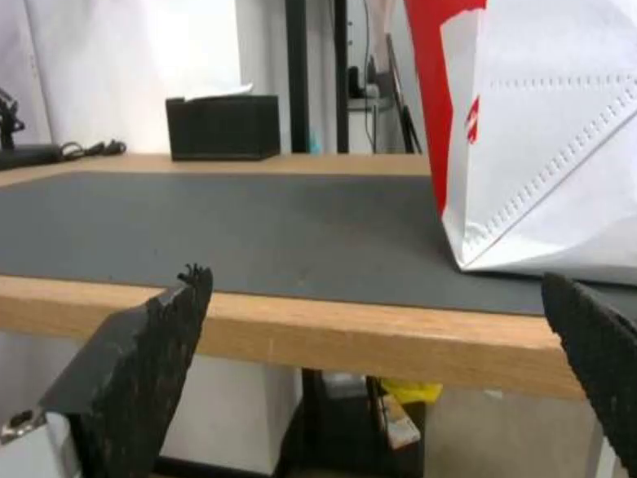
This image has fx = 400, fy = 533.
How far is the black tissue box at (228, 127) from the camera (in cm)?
81.1
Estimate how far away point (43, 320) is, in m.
0.282
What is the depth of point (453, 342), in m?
0.206
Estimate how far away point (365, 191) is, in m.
0.500
